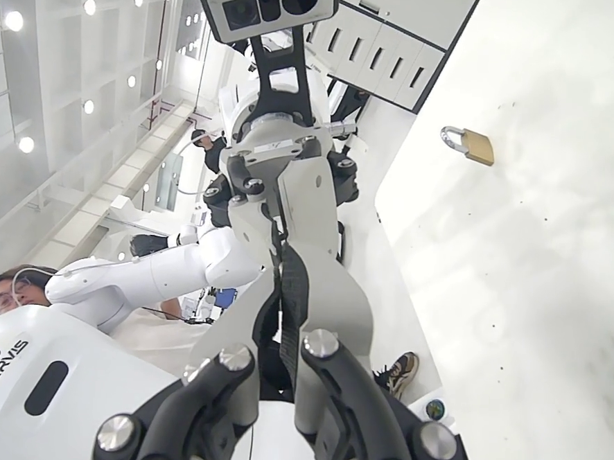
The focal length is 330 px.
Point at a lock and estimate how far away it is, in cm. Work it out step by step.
Position in the image: (468, 145)
Edges: (440, 133), (493, 153)
Span in pixels = sqrt((493 - 440)^2 + (153 - 133)^2) = 57 px
Physical span ≈ 6.4 cm
Distance from the camera = focal length * physical span / span in pixels = 330 * 6.4 / 57 = 37.1 cm
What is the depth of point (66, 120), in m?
4.700
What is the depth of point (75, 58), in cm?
436.5
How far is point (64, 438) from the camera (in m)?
0.358
